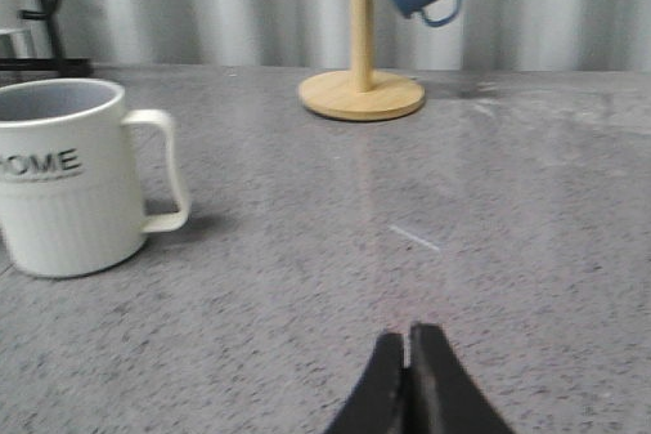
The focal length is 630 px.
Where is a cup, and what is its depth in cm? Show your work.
Position in the image: (71, 219)
Endpoints: (93, 80), (93, 271)
Size in the image = 271 - 80 = 191 px
Actual size ≈ 11.1 cm
Distance from the camera = focal length · actual size / size in the image = 630 · 11.1 / 191 = 36.6 cm
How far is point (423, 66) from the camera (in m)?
0.780
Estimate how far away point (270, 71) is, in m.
0.747
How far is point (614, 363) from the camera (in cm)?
29.6
